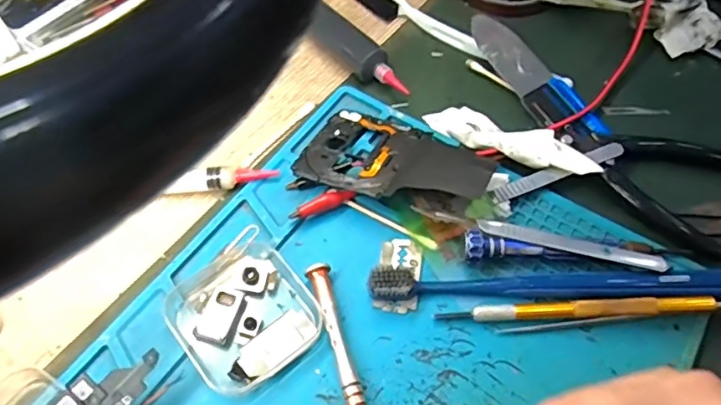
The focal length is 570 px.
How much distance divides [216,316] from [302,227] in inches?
2.73

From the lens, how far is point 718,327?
287 millimetres

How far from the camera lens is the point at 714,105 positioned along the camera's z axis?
14.74 inches

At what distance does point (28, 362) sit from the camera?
28.7cm

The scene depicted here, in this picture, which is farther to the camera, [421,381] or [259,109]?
[259,109]

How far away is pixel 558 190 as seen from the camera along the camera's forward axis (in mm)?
334

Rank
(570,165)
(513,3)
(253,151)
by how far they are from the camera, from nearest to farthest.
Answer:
(570,165) → (253,151) → (513,3)

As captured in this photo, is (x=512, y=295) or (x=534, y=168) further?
(x=534, y=168)

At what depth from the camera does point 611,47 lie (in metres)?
0.406

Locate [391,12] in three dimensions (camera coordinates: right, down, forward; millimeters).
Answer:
(23, -140, 420)

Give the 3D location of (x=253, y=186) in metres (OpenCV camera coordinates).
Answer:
(-0.062, -0.009, 0.332)

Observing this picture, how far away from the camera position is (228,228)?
322mm

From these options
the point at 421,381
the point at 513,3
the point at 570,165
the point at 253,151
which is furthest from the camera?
the point at 513,3

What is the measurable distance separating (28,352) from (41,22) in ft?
0.777

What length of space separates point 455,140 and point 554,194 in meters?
0.066

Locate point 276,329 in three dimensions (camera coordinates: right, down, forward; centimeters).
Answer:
(-4.1, 6.3, 28.4)

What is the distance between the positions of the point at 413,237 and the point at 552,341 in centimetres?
8.9

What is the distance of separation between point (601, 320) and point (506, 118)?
139 mm

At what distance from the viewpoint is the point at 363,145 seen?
0.347 metres

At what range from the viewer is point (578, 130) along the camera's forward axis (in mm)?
355

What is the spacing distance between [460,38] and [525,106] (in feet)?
0.226

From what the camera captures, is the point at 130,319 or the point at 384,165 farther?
the point at 384,165

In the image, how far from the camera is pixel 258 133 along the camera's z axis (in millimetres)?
364
